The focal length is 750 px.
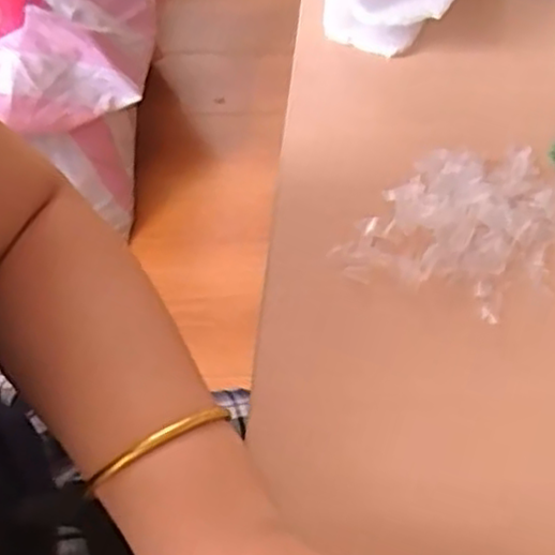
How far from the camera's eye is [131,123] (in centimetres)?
134.0

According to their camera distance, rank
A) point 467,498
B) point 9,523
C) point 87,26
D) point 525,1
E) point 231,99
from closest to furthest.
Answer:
1. point 467,498
2. point 9,523
3. point 525,1
4. point 87,26
5. point 231,99

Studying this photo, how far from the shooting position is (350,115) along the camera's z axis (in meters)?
0.446

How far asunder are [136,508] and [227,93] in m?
1.346

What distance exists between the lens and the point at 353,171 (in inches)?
16.34

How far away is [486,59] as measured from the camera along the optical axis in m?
0.458

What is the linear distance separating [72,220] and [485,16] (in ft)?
0.957

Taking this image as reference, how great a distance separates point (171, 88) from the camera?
1.600 metres

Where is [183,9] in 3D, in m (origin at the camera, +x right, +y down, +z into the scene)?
(-0.199, -0.589, 1.671)

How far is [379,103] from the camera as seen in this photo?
0.452 metres

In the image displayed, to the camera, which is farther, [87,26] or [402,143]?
[87,26]

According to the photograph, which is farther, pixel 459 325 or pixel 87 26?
pixel 87 26

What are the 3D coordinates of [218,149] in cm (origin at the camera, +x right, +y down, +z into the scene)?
(-11.5, -26.0, 153.9)

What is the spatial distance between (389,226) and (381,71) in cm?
13.2

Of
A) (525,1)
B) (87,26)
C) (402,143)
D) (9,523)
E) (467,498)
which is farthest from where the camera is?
(87,26)

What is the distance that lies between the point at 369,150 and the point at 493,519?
218 millimetres

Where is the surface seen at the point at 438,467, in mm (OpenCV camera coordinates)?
(69, 80, 312)

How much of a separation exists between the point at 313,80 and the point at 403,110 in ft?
0.196

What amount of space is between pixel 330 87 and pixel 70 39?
84.2 cm

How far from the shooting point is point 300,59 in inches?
18.67

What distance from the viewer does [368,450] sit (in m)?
0.324

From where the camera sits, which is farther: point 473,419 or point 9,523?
point 9,523

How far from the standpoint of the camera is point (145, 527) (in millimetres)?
287
